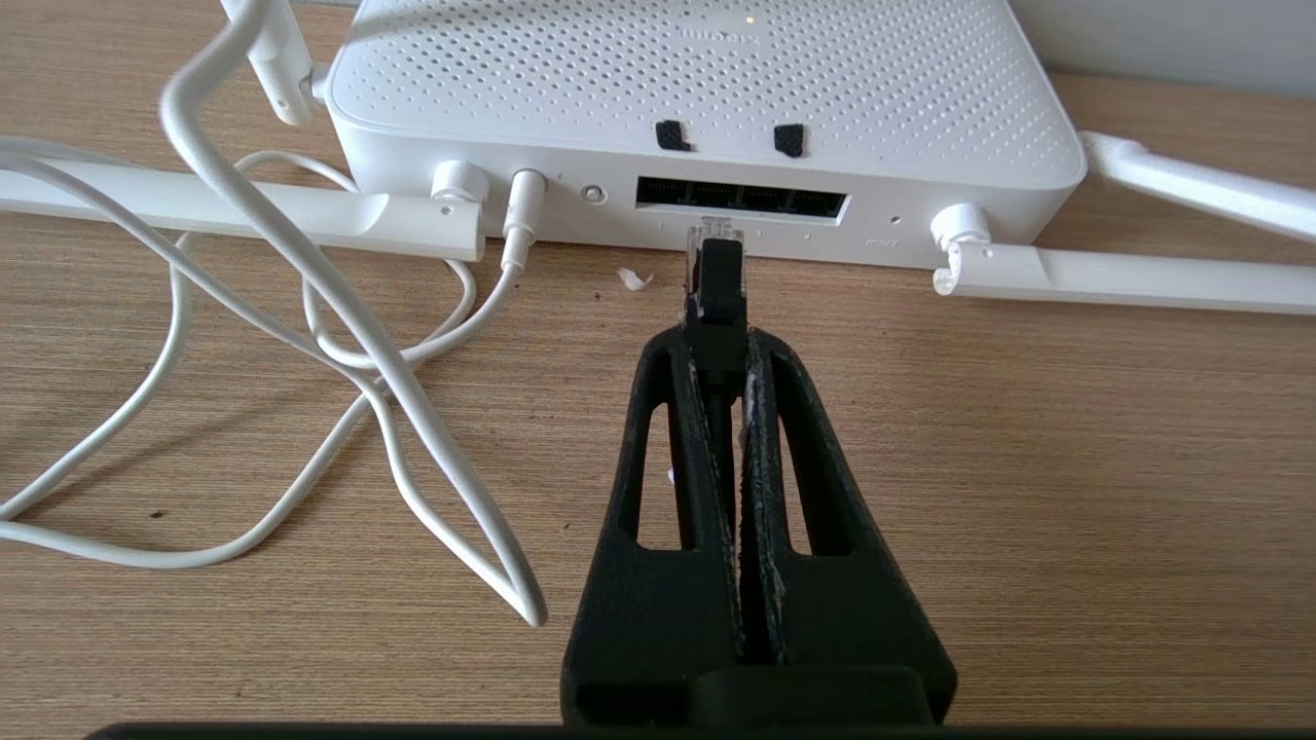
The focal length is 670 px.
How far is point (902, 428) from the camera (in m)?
0.170
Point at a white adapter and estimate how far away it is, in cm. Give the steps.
Pixel: (500, 85)
Edge pixels: (338, 134), (1075, 134)
Apparent size = 1075 - 338 = 737 px
Physical size ~ 19.6 cm
Distance from the camera = focal length * physical size / apparent size = 670 * 19.6 / 737 = 17.8 cm
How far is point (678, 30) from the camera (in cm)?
18.9
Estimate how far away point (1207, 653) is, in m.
0.144
